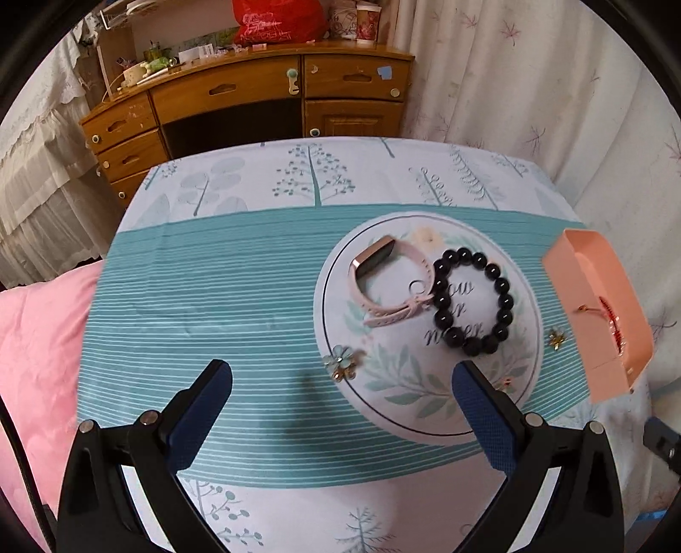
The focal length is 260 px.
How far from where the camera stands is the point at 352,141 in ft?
1.002

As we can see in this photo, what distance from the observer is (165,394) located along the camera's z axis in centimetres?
14.5

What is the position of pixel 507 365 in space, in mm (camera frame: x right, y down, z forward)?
(131, 60, 167)

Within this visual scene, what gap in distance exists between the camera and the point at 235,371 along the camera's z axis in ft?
0.522

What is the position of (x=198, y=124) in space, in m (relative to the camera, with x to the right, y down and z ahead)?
(-0.457, -0.536, 0.638)

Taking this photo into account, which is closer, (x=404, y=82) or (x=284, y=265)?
(x=284, y=265)

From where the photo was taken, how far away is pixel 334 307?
18.6 centimetres

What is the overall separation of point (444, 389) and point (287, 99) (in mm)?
847

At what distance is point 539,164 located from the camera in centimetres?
35.9

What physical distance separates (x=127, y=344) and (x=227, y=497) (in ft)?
0.464

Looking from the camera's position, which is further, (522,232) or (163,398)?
(522,232)

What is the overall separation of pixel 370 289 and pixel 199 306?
0.433 ft

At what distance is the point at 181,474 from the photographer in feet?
0.386

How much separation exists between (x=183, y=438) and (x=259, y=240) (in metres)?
0.177

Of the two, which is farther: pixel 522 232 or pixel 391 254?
pixel 522 232

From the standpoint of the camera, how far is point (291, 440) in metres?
0.139

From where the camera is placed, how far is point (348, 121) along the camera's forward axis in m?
0.742

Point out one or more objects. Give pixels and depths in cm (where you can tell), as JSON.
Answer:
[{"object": "black bead bracelet", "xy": [473, 302]}, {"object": "teal flower brooch", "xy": [343, 362], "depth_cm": 16.7}, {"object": "gold flower charm", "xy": [556, 339], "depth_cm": 17.2}, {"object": "pink box", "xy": [596, 315]}, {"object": "table", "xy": [213, 298], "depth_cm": 18.5}, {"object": "pink watch", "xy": [379, 277], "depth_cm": 20.1}]
